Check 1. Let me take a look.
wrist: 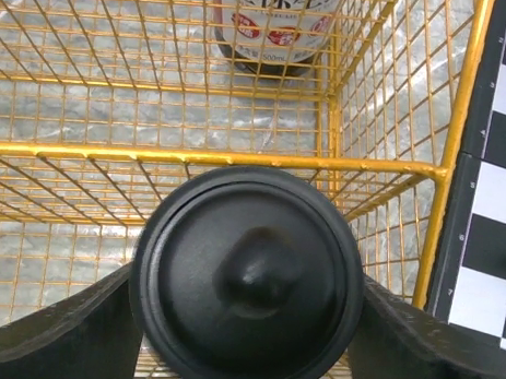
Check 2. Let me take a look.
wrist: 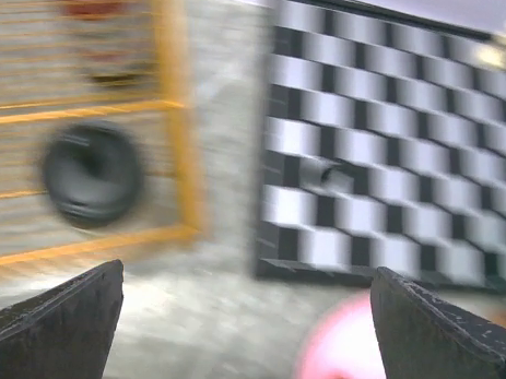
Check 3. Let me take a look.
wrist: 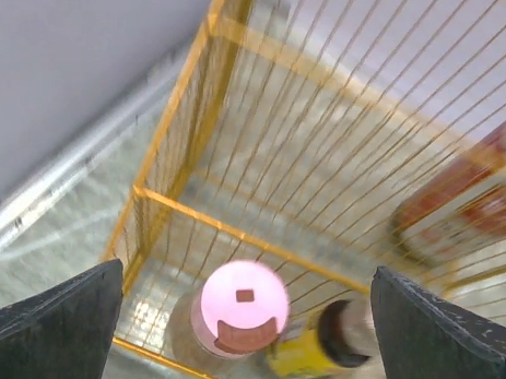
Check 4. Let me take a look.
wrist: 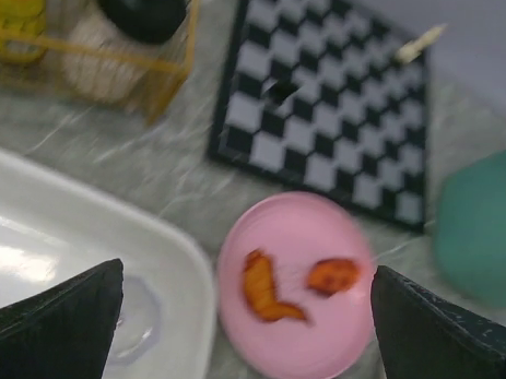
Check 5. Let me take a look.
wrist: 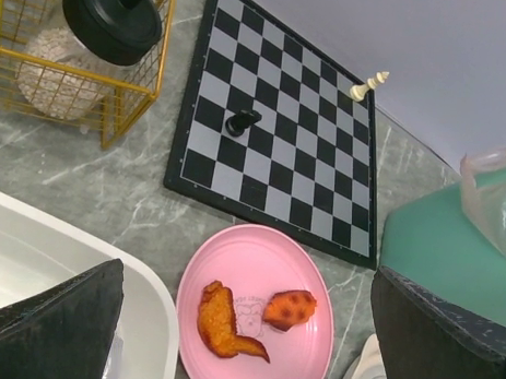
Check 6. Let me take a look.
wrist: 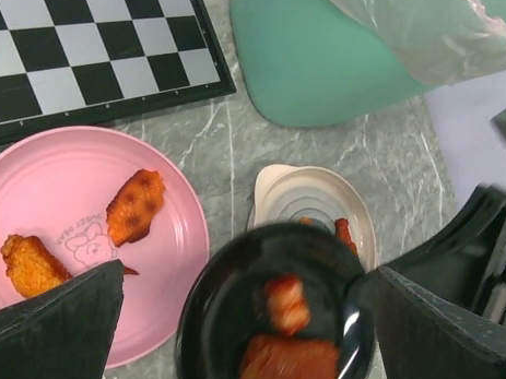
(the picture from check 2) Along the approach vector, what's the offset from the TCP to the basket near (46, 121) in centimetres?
23.6
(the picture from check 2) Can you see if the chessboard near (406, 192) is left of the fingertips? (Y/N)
N
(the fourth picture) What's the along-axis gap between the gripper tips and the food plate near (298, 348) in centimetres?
10.5
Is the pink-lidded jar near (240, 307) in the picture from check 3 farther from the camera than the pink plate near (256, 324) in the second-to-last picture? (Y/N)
N
